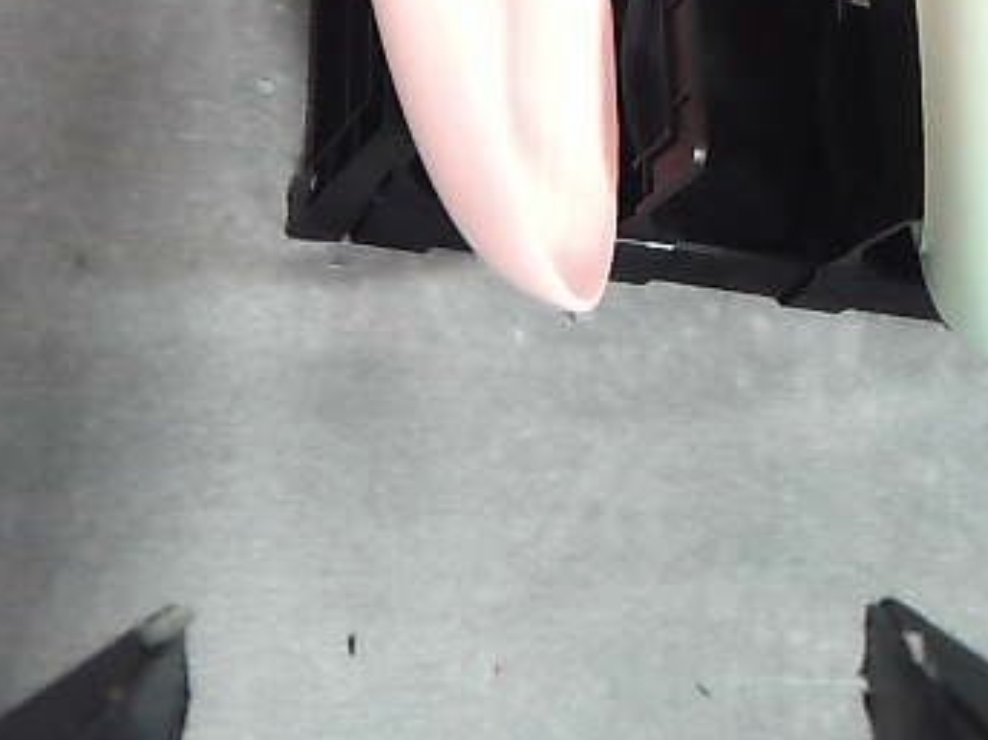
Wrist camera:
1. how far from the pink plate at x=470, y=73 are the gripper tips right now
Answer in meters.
0.160 meters
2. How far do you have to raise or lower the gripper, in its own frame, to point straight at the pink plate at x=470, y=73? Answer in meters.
up 0.028 meters
